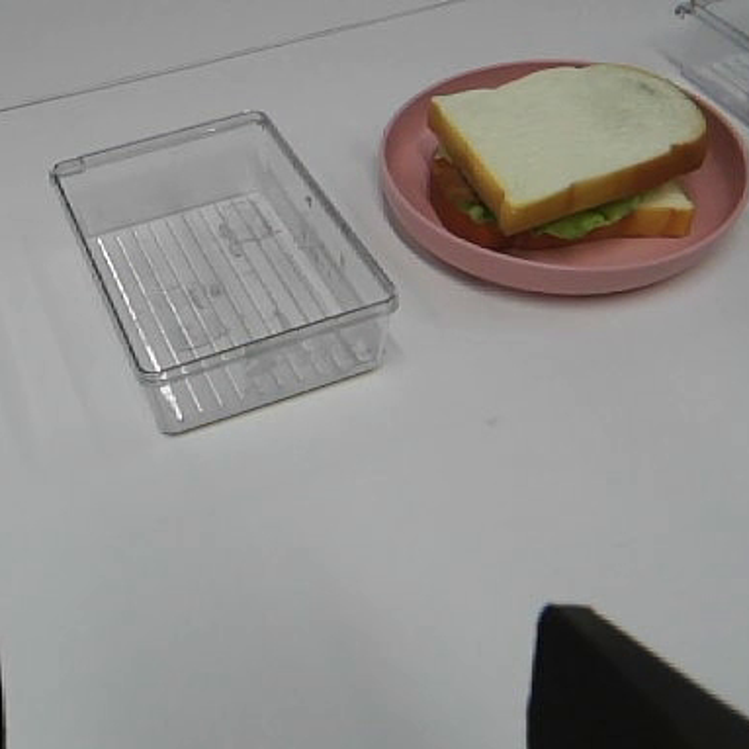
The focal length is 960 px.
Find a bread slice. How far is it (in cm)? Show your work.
Location: (550, 145)
Opposite edges: (461, 169), (691, 100)
Size in pixels = √((691 − 461)² + (169 − 100)²) = 240 px
Real size ≈ 13.7 cm
Depth = focal length × real size / size in pixels = 960 × 13.7 / 240 = 54.8 cm
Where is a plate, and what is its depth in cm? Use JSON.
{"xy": [611, 264], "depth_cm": 53.3}
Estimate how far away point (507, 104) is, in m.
0.56
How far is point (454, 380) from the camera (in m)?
0.49
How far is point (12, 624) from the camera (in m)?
0.41
